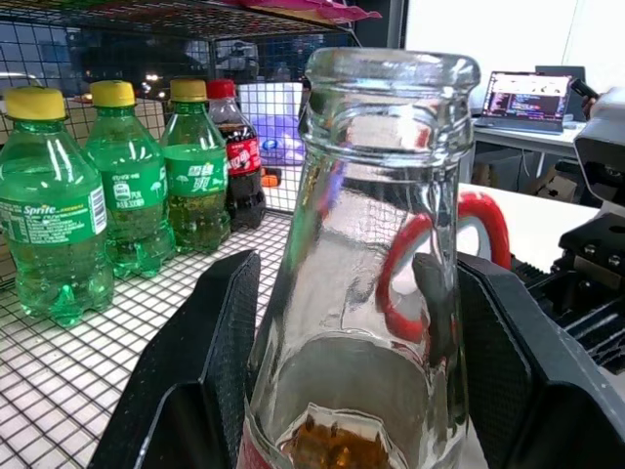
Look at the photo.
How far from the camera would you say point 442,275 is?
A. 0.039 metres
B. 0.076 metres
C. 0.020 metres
B. 0.076 metres
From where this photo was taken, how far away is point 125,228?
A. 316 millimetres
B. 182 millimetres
A. 316 millimetres
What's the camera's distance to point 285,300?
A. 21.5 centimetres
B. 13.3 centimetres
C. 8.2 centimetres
C. 8.2 centimetres
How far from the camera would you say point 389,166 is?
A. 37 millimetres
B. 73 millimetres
B. 73 millimetres
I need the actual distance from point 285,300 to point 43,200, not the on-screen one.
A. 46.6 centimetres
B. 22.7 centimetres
B. 22.7 centimetres
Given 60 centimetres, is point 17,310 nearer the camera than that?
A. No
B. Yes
B. Yes
